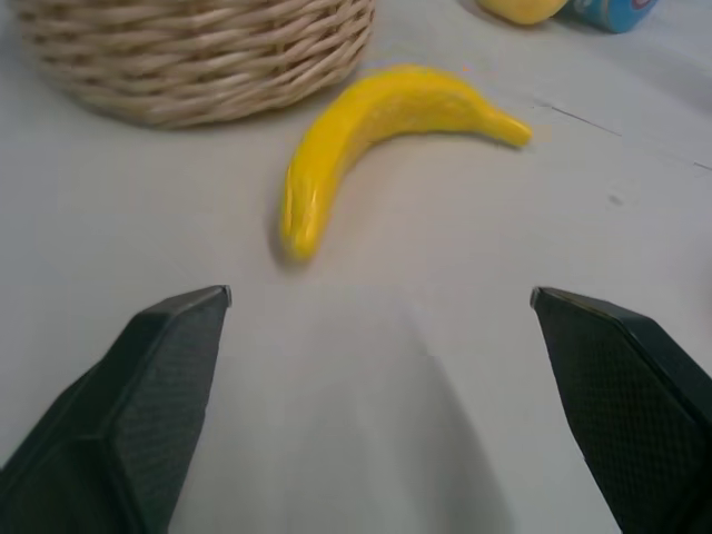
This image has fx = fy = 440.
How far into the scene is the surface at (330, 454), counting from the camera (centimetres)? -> Close to 12cm.
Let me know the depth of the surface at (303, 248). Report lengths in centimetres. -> 15cm.
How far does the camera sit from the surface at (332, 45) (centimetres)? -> Maybe 21cm.
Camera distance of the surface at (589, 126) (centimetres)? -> It's 25cm away.
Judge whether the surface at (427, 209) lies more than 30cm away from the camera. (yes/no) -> No.
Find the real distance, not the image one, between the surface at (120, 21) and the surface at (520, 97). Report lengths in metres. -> I'd say 0.22m.
